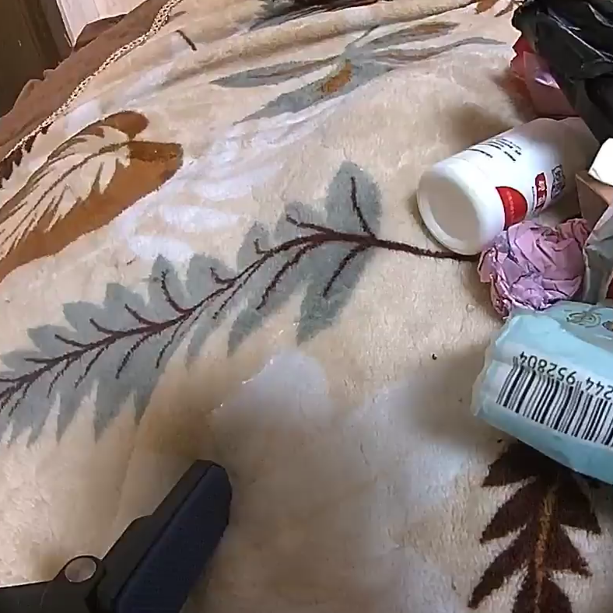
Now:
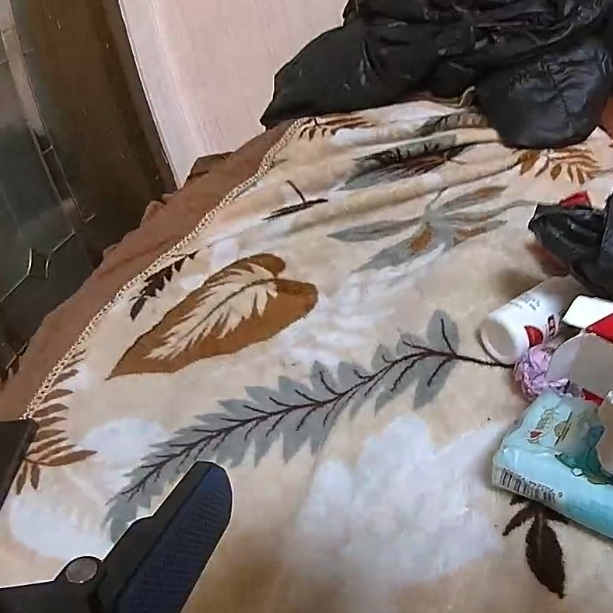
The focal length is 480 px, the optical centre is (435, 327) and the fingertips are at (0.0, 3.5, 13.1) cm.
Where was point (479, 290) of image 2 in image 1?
[418, 131]
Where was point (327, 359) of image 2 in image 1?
[175, 251]
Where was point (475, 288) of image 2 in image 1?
[411, 129]
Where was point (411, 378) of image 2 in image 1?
[294, 282]
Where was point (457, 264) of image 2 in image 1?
[383, 94]
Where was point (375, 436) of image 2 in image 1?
[231, 392]
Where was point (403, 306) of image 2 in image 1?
[296, 159]
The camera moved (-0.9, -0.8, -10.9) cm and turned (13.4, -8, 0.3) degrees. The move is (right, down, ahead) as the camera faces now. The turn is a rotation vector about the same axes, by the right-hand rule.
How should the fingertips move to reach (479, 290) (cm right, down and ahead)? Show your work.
In image 1: (418, 131)
Lens distortion: too large to triangulate
Estimated depth ≈ 28.1 cm
Right of the camera = (x − centre x) × depth / focal length = (479 − 435) × 28.1 / 480 = 2.6 cm
Down from the camera = (y − centre y) × depth / focal length = (290 − 327) × 28.1 / 480 = -2.2 cm
From the fingertips = (right, down, depth) − fingertips = (2.6, -2.2, 28.1) − (0.0, 3.5, 13.1) = (2.6, -5.7, 15.0) cm
Would closing now pinch that exact spot? no
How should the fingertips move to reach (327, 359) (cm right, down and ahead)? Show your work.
In image 1: (175, 251)
Lens distortion: too large to triangulate
Estimated depth ≈ 28.2 cm
Right of the camera ≈ -6.5 cm
Down from the camera ≈ 1.9 cm
From the fingertips = (right, down, depth) − fingertips = (-6.5, 1.9, 28.2) − (0.0, 3.5, 13.1) = (-6.5, -1.6, 15.1) cm
Would closing now pinch that exact spot? no
